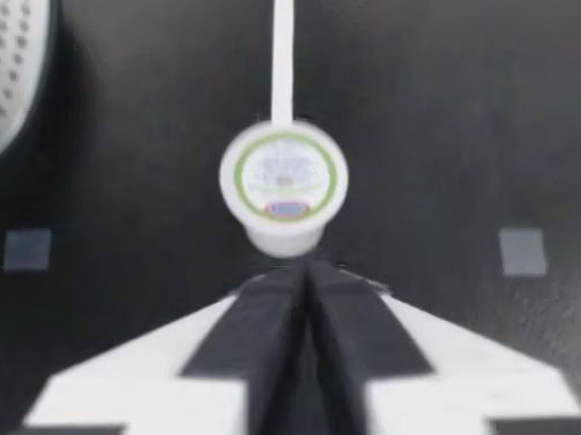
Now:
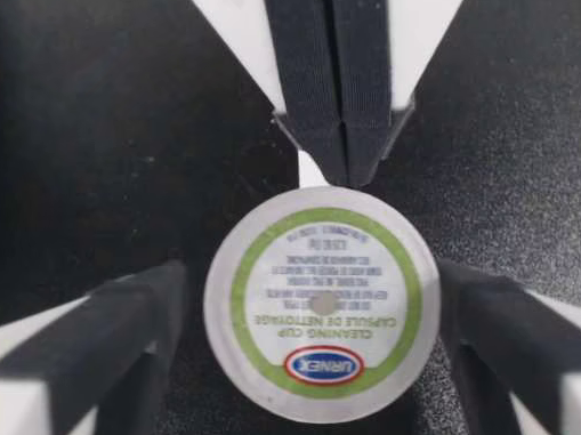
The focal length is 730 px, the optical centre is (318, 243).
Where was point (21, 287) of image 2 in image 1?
[96, 186]
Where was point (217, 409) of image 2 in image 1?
[211, 262]
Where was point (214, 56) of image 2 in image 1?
[227, 71]
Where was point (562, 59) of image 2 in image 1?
[428, 88]
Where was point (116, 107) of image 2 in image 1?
[166, 94]
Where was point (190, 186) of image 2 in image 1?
[206, 138]
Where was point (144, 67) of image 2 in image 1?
[185, 74]
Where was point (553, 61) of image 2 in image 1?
[422, 88]
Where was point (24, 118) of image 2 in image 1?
[109, 95]
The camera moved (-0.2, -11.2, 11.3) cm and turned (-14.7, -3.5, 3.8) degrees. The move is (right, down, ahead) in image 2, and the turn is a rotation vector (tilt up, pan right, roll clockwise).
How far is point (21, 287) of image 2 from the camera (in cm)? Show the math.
Same point in image 1: (96, 186)
Lens distortion: small
Without the rotation = (96, 186) rotated by (14.7, 3.5, -3.8) degrees = (124, 6)
Parallax in y = 6 − 287 = -281 px
Pixels from centre = 6 − 243 = -237 px
Depth = (focal length × move down − pixels from centre × move ahead) ÷ parallax = (730 × (-11.2) − (-237) × 11.3) ÷ (-281) = (-8176 − (-2678.1)) ÷ (-281) = -5497.9 ÷ (-281) = 19.6 cm
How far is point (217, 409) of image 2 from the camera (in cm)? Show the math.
Same point in image 1: (211, 262)
Lens distortion: small
Without the rotation = (211, 262) rotated by (14.7, 3.5, -3.8) degrees = (249, 78)
Parallax in y = 78 − 409 = -331 px
Pixels from centre = 78 − 243 = -165 px
Depth = (focal length × move down − pixels from centre × move ahead) ÷ parallax = (730 × (-11.2) − (-165) × 11.3) ÷ (-331) = (-8176 − (-1864.5)) ÷ (-331) = -6311.5 ÷ (-331) = 19.1 cm
